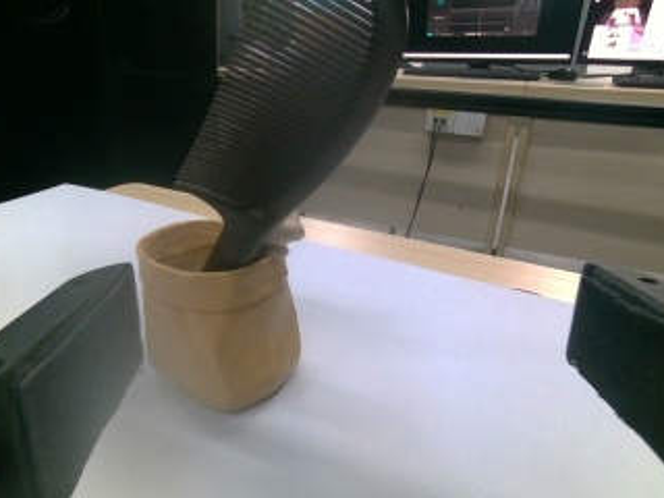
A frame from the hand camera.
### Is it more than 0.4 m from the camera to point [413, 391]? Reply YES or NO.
NO

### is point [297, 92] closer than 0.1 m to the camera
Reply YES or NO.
NO

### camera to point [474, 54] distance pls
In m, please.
1.652

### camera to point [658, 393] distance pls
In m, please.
0.073

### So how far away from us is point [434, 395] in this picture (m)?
0.246

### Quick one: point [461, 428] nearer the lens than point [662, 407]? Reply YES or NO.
NO

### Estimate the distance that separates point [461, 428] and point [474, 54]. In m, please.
1.694

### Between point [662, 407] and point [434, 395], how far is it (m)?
0.182

